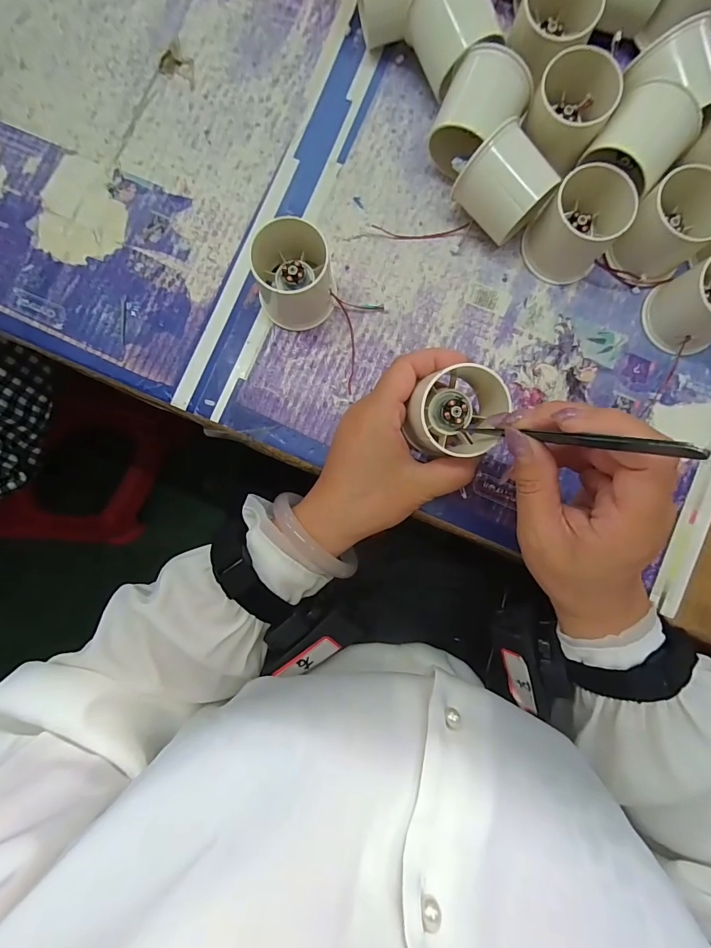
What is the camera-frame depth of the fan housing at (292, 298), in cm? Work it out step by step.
Edges: (291, 216), (291, 331)
Actual size parallel to the image plane ≈ 7.9 cm
Apparent size = 331 − 216 = 115 px
Focal length ≈ 410 px
Distance from the camera = focal length × actual size / apparent size = 410 × 7.9 / 115 = 28.2 cm
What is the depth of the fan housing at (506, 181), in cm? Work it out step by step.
Edges: (469, 216), (538, 150)
Actual size parallel to the image plane ≈ 6.7 cm
Apparent size = √((538 − 469)² + (216 − 150)²) = 95 px
Distance from the camera = focal length × actual size / apparent size = 410 × 6.7 / 95 = 28.9 cm
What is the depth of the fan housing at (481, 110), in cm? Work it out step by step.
Edges: (429, 150), (524, 62)
Actual size parallel to the image plane ≈ 9.1 cm
Apparent size = √((524 − 429)² + (150 − 62)²) = 129 px
Distance from the camera = focal length × actual size / apparent size = 410 × 9.1 / 129 = 28.9 cm
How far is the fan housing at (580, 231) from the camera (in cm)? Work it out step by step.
Edges: (624, 173), (533, 274)
Actual size parallel to the image plane ≈ 9.6 cm
Apparent size = √((624 − 533)² + (274 − 173)²) = 136 px
Distance from the camera = focal length × actual size / apparent size = 410 × 9.6 / 136 = 28.9 cm
